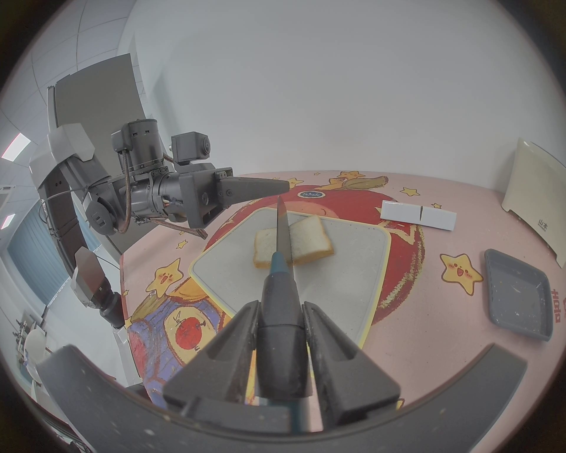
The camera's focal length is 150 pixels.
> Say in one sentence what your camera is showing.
A gripper holding a long, thin tool points towards a pale board with pieces of bread on it, while another robot arm reaches in from the left.
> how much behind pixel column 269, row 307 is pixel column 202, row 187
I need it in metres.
Approximately 0.042 m.
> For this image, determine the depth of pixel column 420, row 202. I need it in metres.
Approximately 0.207 m.
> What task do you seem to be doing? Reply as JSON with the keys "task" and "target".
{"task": "using a long, thin tool on bread, possibly to cut it", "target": "bread on the pale board"}
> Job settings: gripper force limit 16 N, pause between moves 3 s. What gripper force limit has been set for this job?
16 N
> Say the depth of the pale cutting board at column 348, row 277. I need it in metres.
Approximately 0.143 m.
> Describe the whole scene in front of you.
A table covered with a colourful cartoon print holds a pale board with bread on it, a grey tray on the right and two small white rectangles near the back. A second robot arm with a dark gripper reaches in from the left, and a long, thin tool is held in front of the camera. Behind the table is a plain pale wall, with ceiling lights visible at the far left.
